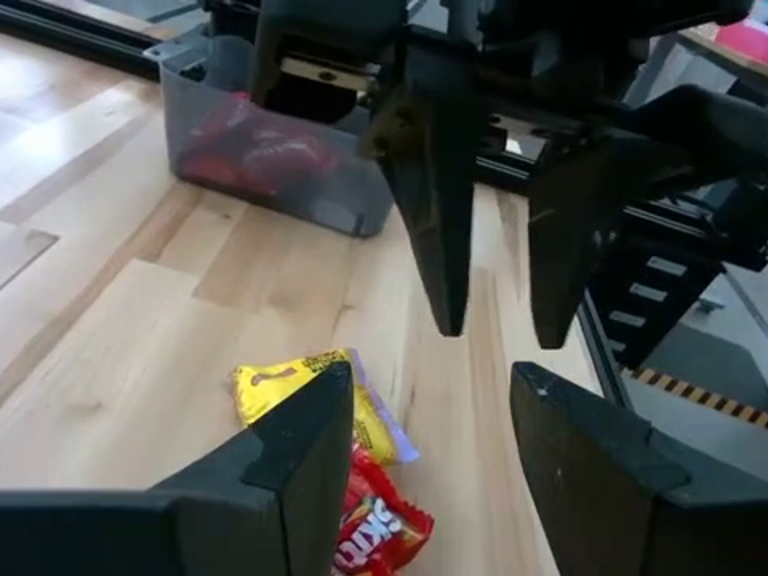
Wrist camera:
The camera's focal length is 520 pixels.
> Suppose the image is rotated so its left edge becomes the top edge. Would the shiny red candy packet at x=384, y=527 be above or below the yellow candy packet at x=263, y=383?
below
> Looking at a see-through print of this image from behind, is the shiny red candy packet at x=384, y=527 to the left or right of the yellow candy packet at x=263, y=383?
left
